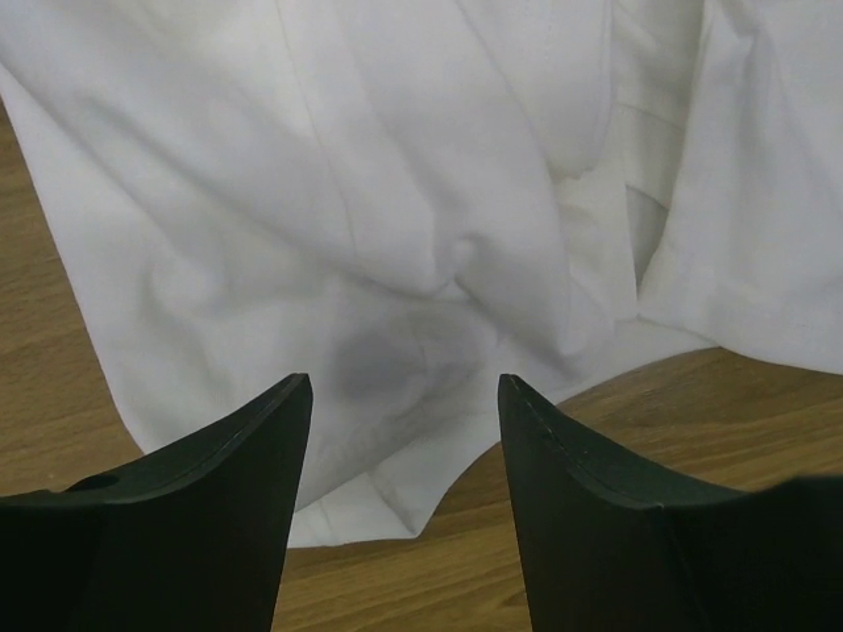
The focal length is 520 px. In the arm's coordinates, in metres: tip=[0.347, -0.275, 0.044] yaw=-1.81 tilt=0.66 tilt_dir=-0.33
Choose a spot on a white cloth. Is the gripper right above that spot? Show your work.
White cloth: pixel (402, 200)
Spot straight below the gripper: (401, 363)
Error right in the picture ≈ 0.002 m
Error up in the picture ≈ 0.053 m
Picture right, in the arm's axes = (cos(yaw), sin(yaw)) = (cos(-1.81), sin(-1.81)) = (-0.237, -0.972)
Picture up, in the arm's axes = (-sin(yaw), cos(yaw)) = (0.972, -0.237)
Move = error right · picture right + error up · picture up = 0.002 · (-0.237, -0.972) + 0.053 · (0.972, -0.237) = (0.051, -0.015) m
Target = tip + move = (0.347, -0.275) + (0.051, -0.015) = (0.398, -0.290) m
Distance to move = √(0.051² + (-0.015)²) = 0.053 m
Lined up (within 0.02 m)? 0.053 ≥ 0.02, so no
